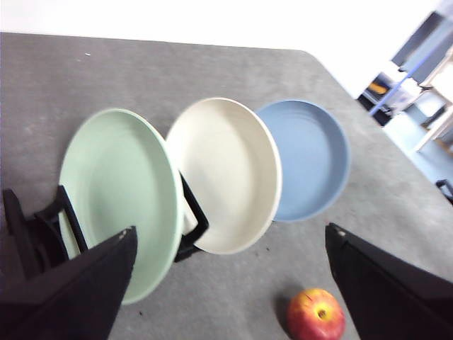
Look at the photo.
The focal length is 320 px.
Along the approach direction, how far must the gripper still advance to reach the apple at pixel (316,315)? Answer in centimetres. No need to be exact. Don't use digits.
Twenty-one centimetres

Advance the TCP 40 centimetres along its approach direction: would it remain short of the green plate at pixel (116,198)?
No

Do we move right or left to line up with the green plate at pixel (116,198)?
Left

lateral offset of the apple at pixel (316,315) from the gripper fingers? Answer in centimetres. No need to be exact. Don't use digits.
Right: eleven centimetres

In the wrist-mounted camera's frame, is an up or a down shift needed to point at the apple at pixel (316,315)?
Down

